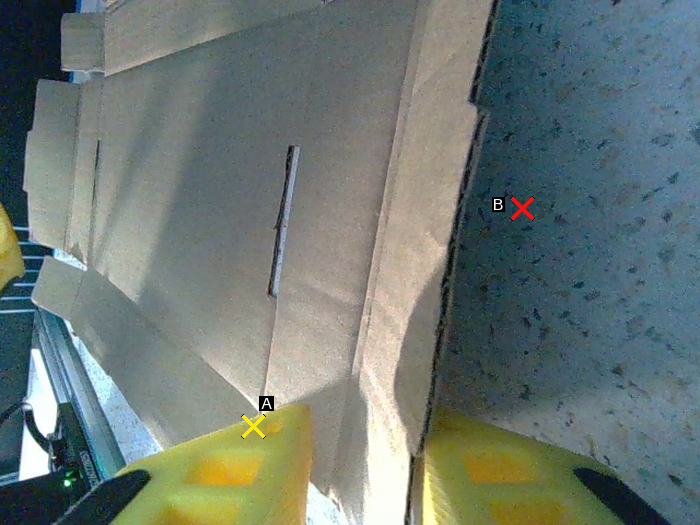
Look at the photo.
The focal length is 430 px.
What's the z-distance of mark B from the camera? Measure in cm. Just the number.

9.8

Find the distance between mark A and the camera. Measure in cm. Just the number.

7.9

